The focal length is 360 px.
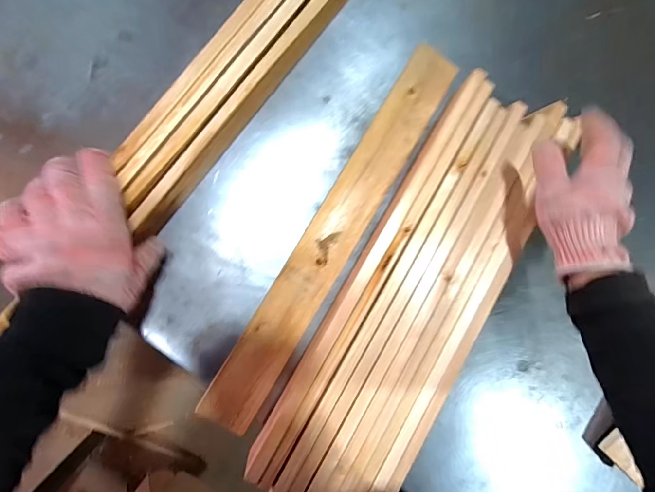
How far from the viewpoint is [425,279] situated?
15.41 inches

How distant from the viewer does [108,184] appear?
0.30 m

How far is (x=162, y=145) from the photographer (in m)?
0.35

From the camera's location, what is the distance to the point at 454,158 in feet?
1.32

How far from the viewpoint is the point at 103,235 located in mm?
292

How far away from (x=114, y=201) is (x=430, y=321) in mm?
326

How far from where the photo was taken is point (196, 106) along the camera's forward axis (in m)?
0.36

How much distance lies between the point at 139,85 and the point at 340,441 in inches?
17.16

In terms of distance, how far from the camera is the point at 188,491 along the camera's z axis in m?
0.92

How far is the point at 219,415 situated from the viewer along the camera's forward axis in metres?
0.40

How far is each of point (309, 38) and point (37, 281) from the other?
1.137ft

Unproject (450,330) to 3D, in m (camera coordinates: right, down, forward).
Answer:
(0.134, 0.092, 0.392)

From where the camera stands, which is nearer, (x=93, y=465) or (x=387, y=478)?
(x=387, y=478)

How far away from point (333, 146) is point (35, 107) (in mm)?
322

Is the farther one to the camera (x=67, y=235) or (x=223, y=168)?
(x=223, y=168)

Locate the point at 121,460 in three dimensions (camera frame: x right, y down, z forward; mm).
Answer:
(-615, 639, 1076)

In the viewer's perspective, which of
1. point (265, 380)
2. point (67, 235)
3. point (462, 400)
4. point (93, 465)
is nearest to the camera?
point (67, 235)

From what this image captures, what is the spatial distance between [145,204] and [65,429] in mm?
993

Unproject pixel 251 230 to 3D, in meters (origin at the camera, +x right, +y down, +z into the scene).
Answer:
(-0.090, -0.018, 0.424)

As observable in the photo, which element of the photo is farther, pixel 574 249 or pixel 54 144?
pixel 54 144

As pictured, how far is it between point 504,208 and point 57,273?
432 mm

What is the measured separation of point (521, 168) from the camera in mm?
413

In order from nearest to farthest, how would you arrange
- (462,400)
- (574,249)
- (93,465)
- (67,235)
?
(67,235)
(574,249)
(462,400)
(93,465)
